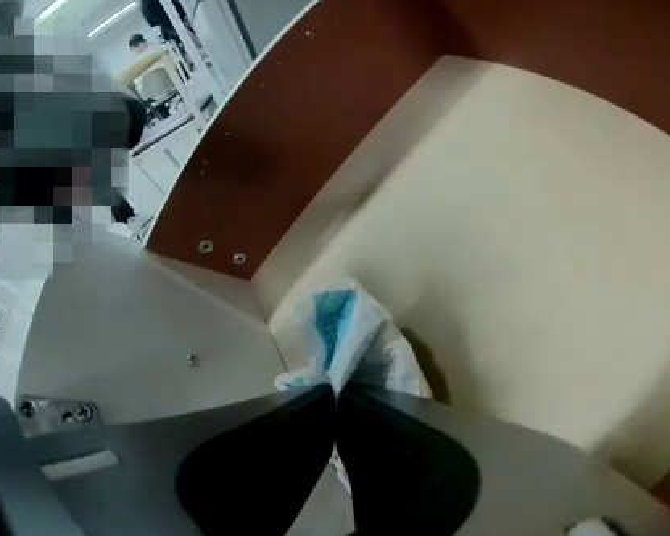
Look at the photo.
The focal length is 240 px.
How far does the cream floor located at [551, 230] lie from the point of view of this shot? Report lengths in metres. I'd estimate 0.095 m.
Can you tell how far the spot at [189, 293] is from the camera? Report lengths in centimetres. Close to 17.0 cm.
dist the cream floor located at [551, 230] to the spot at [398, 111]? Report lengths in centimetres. I'd say 14.2 cm.
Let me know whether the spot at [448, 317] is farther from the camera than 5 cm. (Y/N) Y
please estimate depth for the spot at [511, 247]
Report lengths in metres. 0.106 m or so.
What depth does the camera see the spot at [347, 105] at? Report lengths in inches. Approximately 6.4 in.
